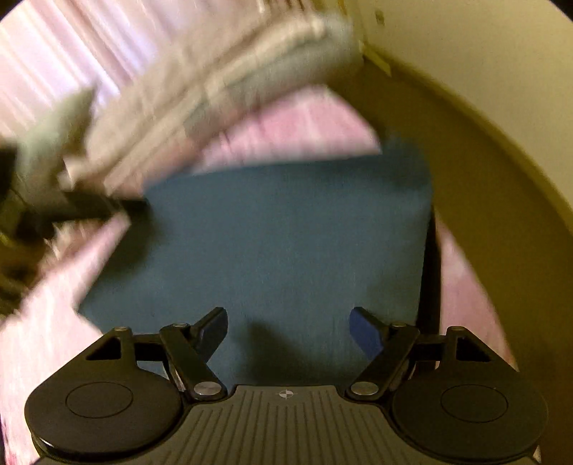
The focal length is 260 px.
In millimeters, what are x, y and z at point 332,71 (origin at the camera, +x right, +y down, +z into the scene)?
(106, -333, 437)

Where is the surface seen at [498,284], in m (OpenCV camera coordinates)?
(0.689, 0.124, 0.628)

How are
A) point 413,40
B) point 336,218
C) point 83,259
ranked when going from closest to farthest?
point 336,218 → point 83,259 → point 413,40

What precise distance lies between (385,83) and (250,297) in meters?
1.506

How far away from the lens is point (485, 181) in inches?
31.05

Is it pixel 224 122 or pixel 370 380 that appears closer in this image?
pixel 370 380

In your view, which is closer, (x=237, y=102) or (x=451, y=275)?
(x=451, y=275)

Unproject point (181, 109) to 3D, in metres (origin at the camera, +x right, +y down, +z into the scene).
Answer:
(-0.174, -0.244, 0.425)

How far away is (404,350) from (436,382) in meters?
0.019

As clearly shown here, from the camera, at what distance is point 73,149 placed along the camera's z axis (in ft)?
1.495

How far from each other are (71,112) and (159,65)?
0.941ft

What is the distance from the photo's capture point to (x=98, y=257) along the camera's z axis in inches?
19.66

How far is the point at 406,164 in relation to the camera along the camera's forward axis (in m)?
0.225

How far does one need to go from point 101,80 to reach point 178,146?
4.069ft

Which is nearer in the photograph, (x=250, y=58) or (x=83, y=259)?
(x=250, y=58)

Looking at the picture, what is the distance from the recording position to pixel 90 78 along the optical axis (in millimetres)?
1020

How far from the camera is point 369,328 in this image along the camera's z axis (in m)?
0.103

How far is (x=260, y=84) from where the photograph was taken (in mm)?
423

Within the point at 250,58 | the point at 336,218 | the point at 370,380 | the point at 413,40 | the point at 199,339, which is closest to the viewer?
the point at 370,380

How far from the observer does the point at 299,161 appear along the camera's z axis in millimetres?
254

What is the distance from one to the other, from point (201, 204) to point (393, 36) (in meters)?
1.519

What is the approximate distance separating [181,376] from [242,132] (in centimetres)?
48.8

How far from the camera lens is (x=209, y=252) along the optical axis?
240mm
